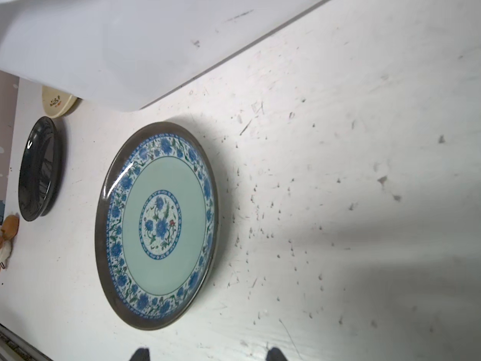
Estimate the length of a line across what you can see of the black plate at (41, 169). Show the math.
True size ≈ 14.2 cm
Opposite edges: (33, 220), (49, 118)
Size in the image = √((49 - 33)² + (220 - 118)²) = 103 px
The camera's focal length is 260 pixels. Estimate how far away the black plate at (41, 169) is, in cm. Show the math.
Depth = focal length · true size / size in the image = 260 · 14.2 / 103 = 35.8 cm
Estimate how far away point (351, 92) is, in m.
0.133
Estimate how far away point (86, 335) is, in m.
0.280
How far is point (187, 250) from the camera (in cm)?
19.3
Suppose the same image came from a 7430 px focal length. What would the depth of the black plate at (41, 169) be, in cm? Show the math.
Depth = focal length · true size / size in the image = 7430 · 14.2 / 103 = 1024.3 cm
